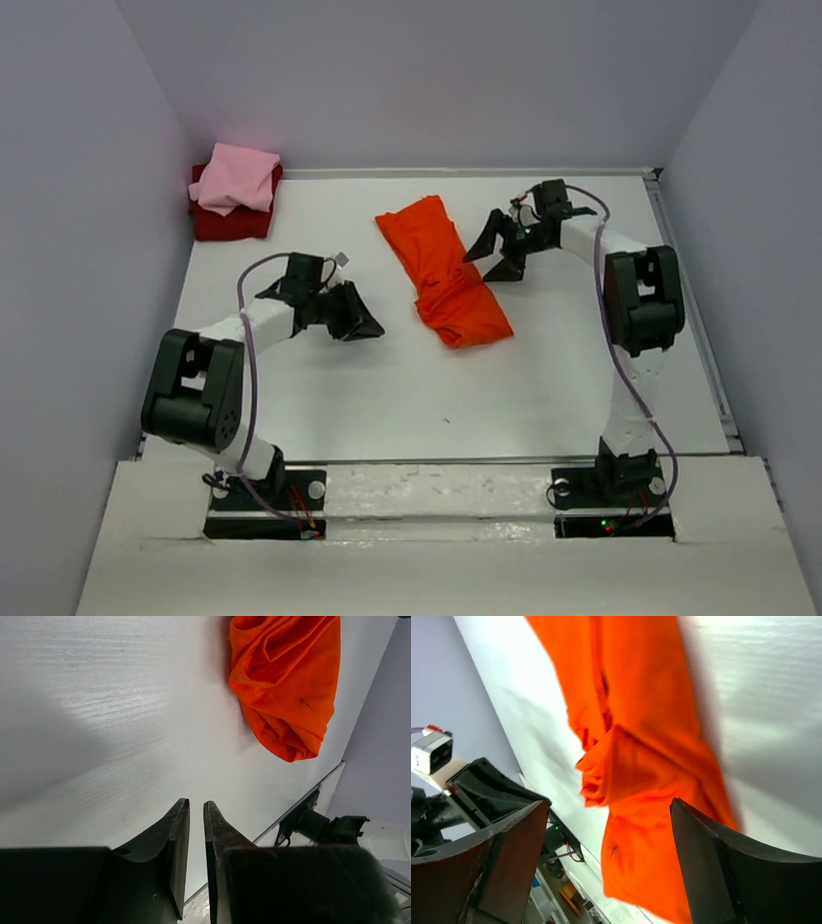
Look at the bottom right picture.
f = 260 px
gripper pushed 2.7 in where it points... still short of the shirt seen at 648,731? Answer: no
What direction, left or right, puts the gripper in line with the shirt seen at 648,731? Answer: right
